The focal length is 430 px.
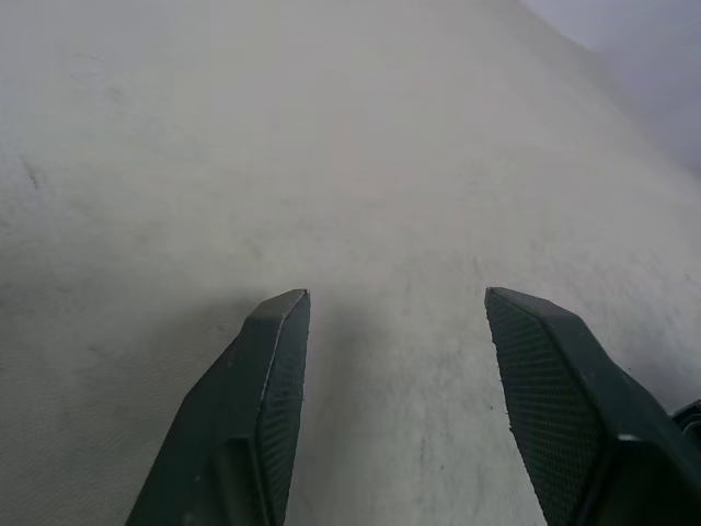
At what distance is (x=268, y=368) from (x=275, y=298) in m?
0.040

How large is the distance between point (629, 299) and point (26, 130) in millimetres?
279

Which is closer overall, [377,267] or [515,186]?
[377,267]

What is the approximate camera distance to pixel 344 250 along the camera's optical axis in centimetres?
14.0

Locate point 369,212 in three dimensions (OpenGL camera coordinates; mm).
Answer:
(7, 20, -159)

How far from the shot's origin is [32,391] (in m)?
0.079

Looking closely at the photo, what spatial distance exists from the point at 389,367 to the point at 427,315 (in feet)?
0.095

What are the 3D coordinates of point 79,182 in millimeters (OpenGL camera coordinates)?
(-67, 21, -106)

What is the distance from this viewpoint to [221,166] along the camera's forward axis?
13.3 cm

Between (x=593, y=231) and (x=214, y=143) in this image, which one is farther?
(x=593, y=231)

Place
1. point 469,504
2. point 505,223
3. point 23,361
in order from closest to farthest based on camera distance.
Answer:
point 23,361 < point 469,504 < point 505,223

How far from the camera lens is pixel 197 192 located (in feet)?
0.402

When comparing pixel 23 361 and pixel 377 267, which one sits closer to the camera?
pixel 23 361

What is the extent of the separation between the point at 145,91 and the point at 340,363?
0.334 ft

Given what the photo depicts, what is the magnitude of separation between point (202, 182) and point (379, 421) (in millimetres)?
83

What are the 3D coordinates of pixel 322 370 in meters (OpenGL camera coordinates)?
(-0.007, -0.027, -0.111)

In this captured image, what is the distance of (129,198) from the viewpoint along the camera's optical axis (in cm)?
11.1

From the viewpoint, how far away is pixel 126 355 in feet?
0.295

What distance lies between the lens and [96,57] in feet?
0.425

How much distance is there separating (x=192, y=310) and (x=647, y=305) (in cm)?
26.0

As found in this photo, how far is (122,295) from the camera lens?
97mm

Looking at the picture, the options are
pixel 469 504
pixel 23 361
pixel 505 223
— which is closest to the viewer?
pixel 23 361

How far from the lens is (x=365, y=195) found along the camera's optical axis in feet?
0.535
